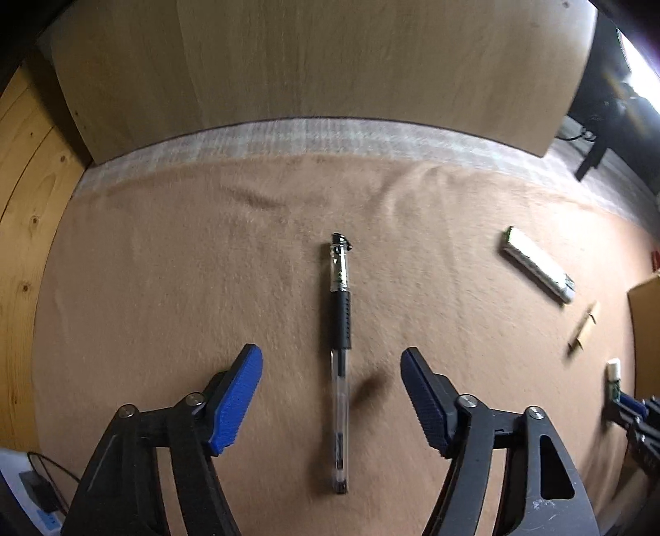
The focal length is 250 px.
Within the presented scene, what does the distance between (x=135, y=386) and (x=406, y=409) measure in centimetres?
17.6

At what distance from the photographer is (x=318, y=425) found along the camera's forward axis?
0.123m

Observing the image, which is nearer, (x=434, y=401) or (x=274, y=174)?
(x=434, y=401)

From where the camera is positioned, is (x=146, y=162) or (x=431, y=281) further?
(x=146, y=162)

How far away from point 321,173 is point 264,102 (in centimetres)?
7.9

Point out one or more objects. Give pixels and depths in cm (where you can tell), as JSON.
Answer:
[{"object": "wooden panel", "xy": [314, 62]}, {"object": "black grip", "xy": [341, 321], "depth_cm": 13.4}, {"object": "lighter", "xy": [536, 264], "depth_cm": 14.7}, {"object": "clothespin", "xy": [584, 326]}]

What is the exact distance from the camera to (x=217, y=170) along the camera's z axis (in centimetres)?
17.8

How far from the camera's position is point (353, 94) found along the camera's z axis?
15.8cm

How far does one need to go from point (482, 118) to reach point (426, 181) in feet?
0.308

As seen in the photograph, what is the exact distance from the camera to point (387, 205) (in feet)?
0.548

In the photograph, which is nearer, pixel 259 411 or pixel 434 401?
pixel 434 401

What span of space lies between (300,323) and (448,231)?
0.117 m

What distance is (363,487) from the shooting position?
11.0 cm

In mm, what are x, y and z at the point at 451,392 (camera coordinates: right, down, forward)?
(44, 42, 81)

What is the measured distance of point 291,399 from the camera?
128 mm

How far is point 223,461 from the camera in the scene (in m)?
0.113

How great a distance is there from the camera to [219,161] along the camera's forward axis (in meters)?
0.182

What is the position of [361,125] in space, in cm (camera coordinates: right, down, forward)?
(2.6, -13.5, 18.9)
